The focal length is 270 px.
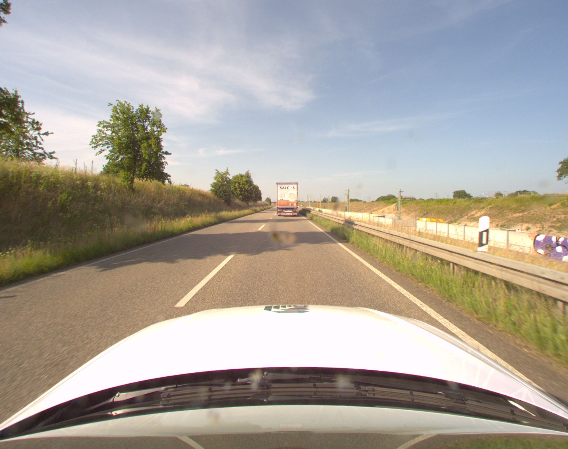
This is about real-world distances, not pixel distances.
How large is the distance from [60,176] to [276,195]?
20.1 metres

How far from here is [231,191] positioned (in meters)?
49.7

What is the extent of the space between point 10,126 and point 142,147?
326 inches

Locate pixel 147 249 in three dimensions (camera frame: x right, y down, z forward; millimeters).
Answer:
(-4815, 861, 9620)

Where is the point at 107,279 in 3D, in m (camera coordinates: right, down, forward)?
(-3.65, 1.11, 5.69)

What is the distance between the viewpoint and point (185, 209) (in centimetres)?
2568

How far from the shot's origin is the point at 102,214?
1423 centimetres

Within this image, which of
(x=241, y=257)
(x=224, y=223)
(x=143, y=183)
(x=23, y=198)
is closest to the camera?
(x=241, y=257)

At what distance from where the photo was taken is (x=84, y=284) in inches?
212

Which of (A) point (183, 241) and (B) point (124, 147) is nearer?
(A) point (183, 241)

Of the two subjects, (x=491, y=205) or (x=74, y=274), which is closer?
(x=74, y=274)

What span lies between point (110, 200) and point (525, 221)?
57.9 meters

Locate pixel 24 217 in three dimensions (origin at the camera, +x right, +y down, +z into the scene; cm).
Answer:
(-981, -29, 1017)

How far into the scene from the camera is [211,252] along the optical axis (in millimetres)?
8835

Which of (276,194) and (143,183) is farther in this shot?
(276,194)

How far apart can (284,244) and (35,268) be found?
23.2ft

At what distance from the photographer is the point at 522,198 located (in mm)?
51603

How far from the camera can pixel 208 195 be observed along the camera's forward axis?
41.9 m

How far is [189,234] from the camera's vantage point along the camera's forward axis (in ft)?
47.3

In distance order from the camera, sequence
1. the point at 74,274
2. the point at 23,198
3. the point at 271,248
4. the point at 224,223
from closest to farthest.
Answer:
the point at 74,274
the point at 271,248
the point at 23,198
the point at 224,223

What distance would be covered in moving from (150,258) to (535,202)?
62999 millimetres

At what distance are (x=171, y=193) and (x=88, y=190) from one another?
1025cm

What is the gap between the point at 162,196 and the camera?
81.4ft
